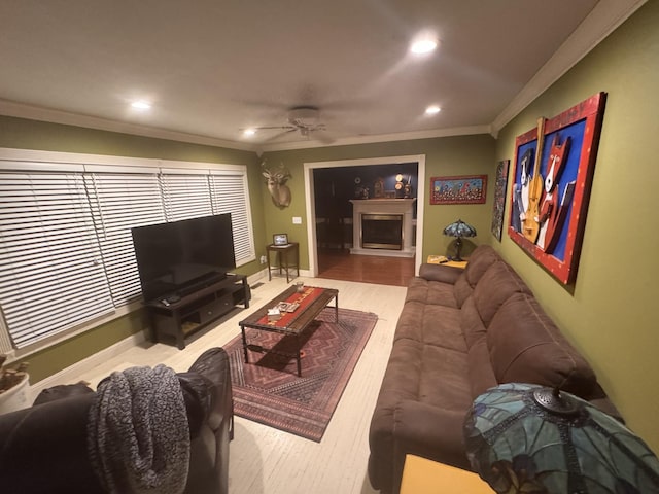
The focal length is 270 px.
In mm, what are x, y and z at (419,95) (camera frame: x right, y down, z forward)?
(779, -1312, 2326)

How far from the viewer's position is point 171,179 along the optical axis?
11.3 feet

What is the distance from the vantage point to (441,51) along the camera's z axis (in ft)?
5.18

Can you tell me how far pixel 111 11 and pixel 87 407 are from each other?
1.49 metres

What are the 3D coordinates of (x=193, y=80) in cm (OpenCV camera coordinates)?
(-95, -115, 187)

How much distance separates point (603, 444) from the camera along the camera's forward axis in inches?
21.1

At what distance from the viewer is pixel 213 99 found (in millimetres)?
2258

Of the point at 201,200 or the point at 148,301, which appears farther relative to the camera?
the point at 201,200

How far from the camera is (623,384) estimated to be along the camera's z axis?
1.09m

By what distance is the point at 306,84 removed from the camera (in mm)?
2023

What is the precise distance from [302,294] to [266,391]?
3.69 ft

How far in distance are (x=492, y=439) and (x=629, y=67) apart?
155 centimetres

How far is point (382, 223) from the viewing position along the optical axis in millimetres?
6551

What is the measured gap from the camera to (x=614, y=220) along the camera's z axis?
1179 mm

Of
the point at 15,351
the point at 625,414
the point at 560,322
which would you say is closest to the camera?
the point at 625,414

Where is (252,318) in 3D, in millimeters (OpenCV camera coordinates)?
(-746, 696, 2619)

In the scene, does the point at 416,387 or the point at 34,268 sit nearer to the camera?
the point at 416,387

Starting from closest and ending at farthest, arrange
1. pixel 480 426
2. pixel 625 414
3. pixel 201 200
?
pixel 480 426 → pixel 625 414 → pixel 201 200

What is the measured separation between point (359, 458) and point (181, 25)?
2574 mm

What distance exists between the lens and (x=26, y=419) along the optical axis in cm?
74

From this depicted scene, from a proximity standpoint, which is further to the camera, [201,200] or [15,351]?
[201,200]

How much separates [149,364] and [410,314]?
2612 mm

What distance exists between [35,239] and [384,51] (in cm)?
305
